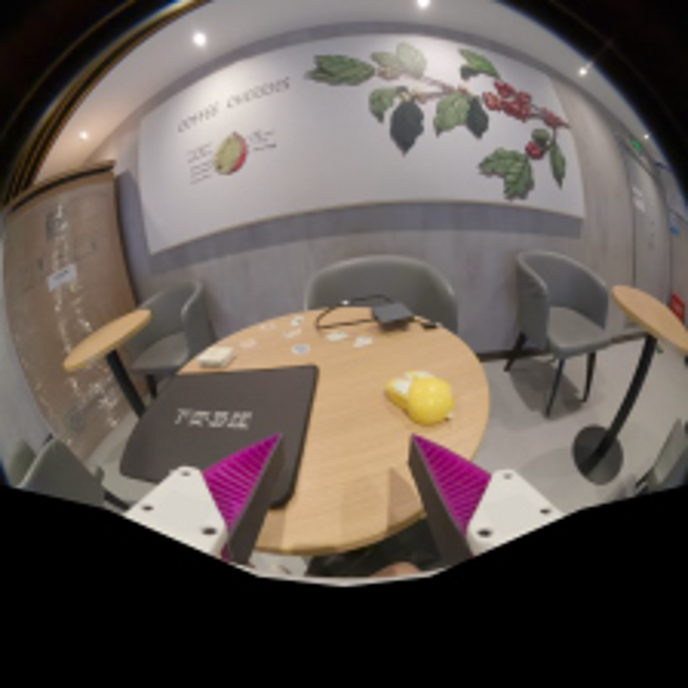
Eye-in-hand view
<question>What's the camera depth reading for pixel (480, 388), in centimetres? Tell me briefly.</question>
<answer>It's 33.5 cm away.</answer>
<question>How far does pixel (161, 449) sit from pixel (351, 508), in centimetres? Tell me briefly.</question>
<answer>That's roughly 26.5 cm.</answer>
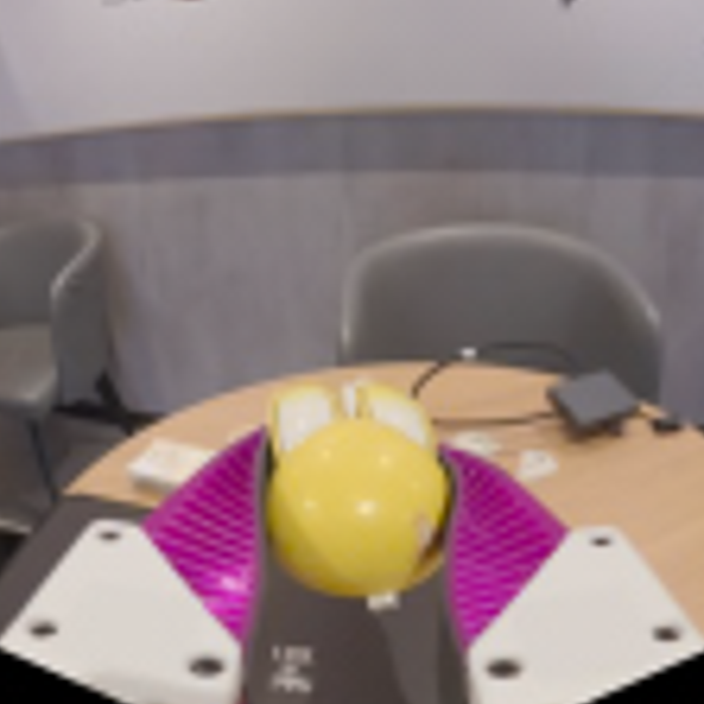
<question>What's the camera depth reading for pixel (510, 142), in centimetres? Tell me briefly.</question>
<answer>It's 127.1 cm away.</answer>
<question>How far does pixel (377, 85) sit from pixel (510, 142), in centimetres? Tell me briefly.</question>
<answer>That's roughly 36.3 cm.</answer>
